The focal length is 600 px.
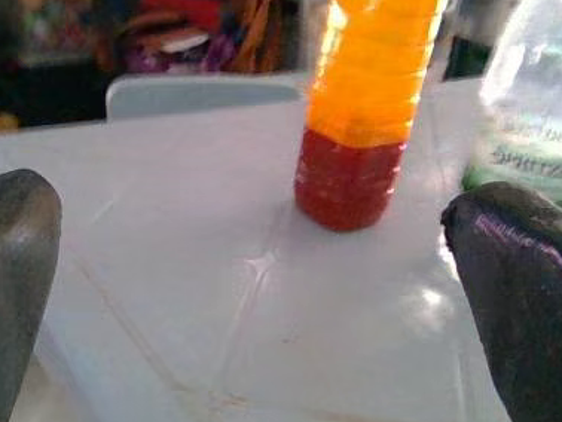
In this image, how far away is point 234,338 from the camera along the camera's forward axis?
299 millimetres

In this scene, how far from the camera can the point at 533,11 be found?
0.327 m

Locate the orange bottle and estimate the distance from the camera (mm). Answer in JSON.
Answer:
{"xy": [370, 66], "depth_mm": 348}

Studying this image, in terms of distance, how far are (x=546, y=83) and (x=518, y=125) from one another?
0.026 meters

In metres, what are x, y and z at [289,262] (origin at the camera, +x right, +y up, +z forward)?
(0.004, -0.030, 0.368)

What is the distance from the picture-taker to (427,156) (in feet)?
1.774

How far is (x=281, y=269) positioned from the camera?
0.359 meters

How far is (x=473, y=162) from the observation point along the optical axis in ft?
1.235

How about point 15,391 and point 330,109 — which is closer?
point 15,391

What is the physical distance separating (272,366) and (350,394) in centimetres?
3.6

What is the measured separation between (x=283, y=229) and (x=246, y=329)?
0.106 metres

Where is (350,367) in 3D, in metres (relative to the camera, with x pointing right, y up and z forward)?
(0.031, -0.073, 0.294)

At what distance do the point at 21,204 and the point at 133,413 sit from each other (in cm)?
18.9

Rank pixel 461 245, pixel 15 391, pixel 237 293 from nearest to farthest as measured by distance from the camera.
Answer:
pixel 15 391, pixel 461 245, pixel 237 293

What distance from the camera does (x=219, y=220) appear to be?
398mm

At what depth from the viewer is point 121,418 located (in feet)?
0.807

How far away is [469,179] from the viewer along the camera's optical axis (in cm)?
38.1

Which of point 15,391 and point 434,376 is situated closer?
point 15,391
